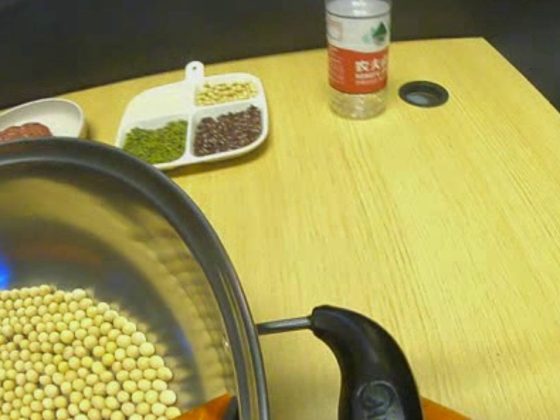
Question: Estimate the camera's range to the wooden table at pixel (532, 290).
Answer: About 0.275 m

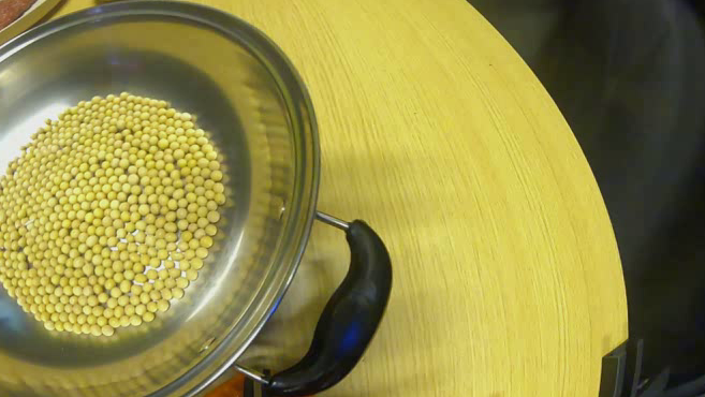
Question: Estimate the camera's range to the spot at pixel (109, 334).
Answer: About 0.131 m

